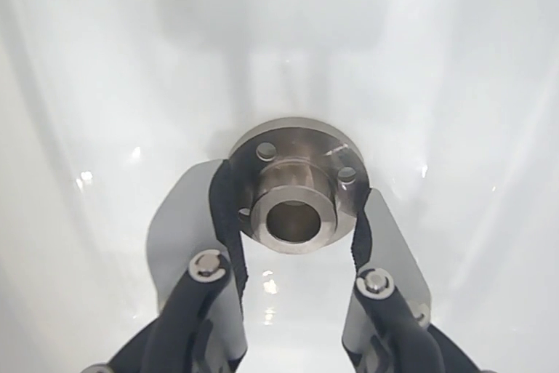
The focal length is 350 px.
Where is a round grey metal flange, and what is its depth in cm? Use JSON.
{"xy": [301, 176], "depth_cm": 11.5}
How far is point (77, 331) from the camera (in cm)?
19.4
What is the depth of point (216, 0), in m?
0.10
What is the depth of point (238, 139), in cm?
12.2
